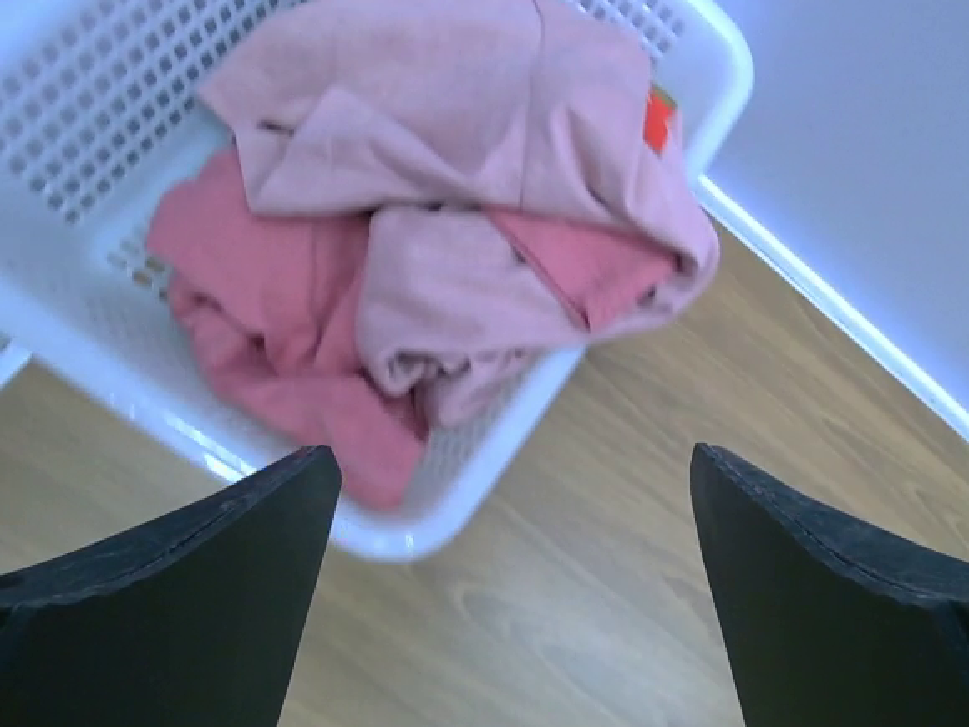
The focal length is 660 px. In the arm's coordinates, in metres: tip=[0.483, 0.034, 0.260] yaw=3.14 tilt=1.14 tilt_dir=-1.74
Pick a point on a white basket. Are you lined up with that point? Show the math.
White basket: at (106, 55)
Where the gripper would land if lowered straight down: (413, 495)
Offset right in the picture ≈ -0.138 m
Offset up in the picture ≈ 0.185 m
Picture right, in the arm's axes = (cos(yaw), sin(yaw)) = (cos(3.14), sin(3.14)) = (-1.000, 0.002)
Picture up, in the arm's axes = (-sin(yaw), cos(yaw)) = (-0.002, -1.000)
Move = offset right × picture right + offset up × picture up = -0.138 × (-1.000, 0.002) + 0.185 × (-0.002, -1.000) = (0.138, -0.185) m
Target = tip + move = (0.483, 0.034) + (0.138, -0.185) = (0.621, -0.151) m
Distance to move = √(0.138² + (-0.185)²) = 0.231 m
Lined up (within 0.02 m)? 0.231 ≥ 0.02, so no
